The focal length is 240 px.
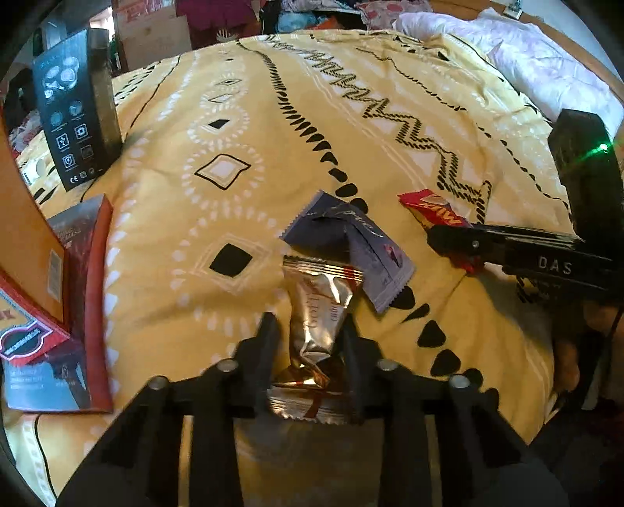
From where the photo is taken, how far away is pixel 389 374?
0.232 ft

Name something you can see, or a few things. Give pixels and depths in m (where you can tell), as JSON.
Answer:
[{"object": "gold wrapper", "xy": [317, 308], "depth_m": 0.104}, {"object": "green lamp", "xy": [602, 147]}, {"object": "black box", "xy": [76, 113]}]

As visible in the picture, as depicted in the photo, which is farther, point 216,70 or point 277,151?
point 216,70

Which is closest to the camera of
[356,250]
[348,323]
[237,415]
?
[237,415]

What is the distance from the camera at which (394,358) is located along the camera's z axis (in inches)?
4.22

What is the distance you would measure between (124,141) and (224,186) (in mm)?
216

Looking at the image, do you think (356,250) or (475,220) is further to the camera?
(475,220)

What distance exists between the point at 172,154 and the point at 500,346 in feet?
1.017

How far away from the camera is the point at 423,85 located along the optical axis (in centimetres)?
38.2

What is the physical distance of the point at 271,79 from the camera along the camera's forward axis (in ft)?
1.104

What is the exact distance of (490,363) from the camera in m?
0.101

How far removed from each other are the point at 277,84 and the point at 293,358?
0.407 m

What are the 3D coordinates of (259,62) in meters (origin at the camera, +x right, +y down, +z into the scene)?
(-0.119, -0.461, 0.409)

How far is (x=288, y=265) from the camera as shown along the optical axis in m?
0.115

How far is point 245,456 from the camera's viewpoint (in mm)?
77

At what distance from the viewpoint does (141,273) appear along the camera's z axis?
0.412 ft

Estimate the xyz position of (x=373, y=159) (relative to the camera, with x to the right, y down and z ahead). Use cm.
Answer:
(5.7, -9.3, 20.3)

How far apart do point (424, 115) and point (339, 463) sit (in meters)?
0.400
